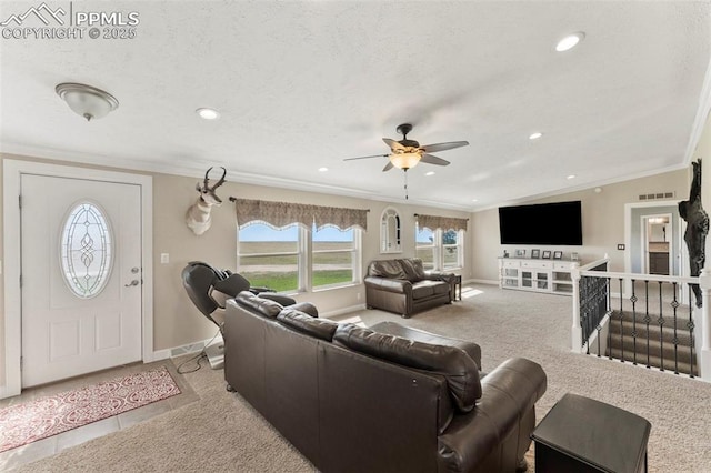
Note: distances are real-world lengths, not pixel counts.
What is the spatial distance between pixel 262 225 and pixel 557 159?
15.9 feet

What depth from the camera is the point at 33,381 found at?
280 cm

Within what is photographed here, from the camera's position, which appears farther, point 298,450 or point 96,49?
point 298,450

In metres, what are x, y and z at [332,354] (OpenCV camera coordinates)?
(-0.12, 0.64, 1.55)

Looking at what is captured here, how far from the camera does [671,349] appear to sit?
3797 mm

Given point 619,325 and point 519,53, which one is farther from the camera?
point 619,325

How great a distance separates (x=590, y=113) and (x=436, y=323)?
11.3 feet

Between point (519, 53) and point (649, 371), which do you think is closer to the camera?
point (519, 53)

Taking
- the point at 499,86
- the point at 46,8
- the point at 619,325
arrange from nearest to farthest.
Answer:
the point at 46,8
the point at 499,86
the point at 619,325

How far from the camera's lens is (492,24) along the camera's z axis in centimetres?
165

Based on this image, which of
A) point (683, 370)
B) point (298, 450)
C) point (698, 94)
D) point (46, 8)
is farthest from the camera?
point (683, 370)

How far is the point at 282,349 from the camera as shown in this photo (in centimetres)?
193

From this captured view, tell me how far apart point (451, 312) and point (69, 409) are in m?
5.22

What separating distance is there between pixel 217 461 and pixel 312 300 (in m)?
3.15

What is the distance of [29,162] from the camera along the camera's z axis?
9.09ft

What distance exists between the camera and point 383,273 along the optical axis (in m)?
5.86

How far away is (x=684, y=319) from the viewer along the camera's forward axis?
429cm

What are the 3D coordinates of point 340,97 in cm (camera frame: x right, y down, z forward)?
(-12, -111, 229)

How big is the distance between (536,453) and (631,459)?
12.6 inches

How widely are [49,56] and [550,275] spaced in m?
8.66

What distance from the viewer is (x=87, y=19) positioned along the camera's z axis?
1.40 metres

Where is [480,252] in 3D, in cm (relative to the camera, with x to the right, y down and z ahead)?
(383, 49, 878)

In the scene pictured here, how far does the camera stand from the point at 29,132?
247cm
